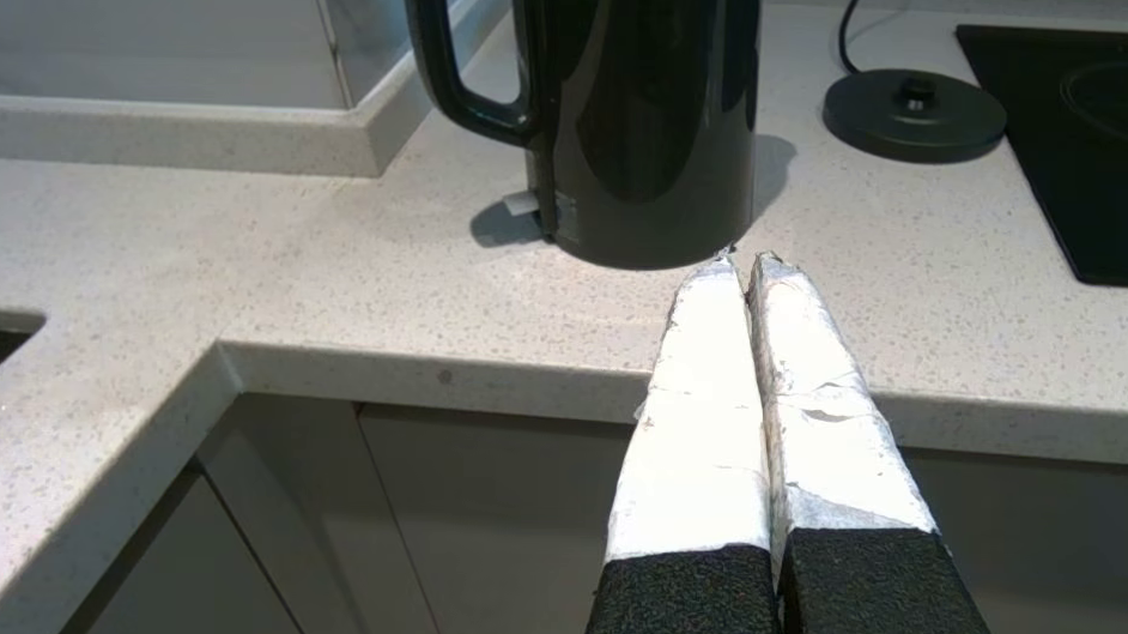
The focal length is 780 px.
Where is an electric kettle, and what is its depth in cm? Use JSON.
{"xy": [638, 61], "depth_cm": 36.6}
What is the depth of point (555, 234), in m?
0.464
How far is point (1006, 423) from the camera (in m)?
0.382
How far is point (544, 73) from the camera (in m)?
0.384
